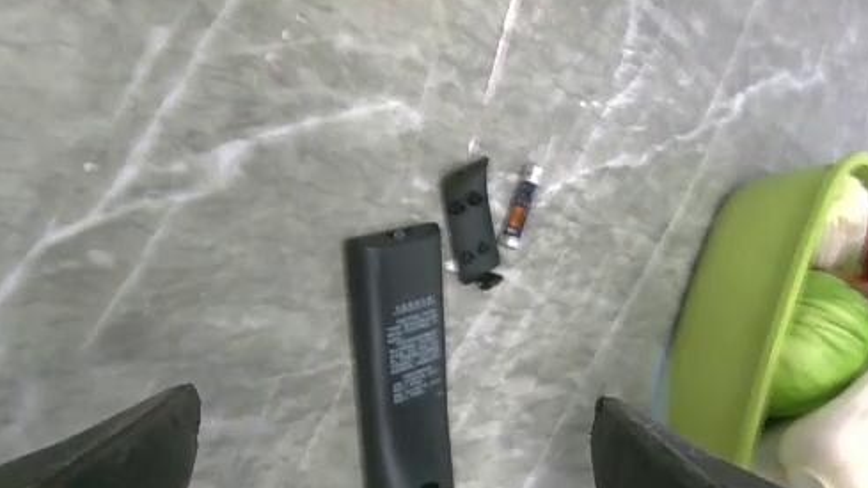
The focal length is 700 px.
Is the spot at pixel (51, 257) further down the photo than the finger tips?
No.
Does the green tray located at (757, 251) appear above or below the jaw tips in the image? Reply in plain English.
In the image, the green tray located at (757, 251) is above the jaw tips.
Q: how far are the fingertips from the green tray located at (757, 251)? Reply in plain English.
Approximately 37.0 cm.
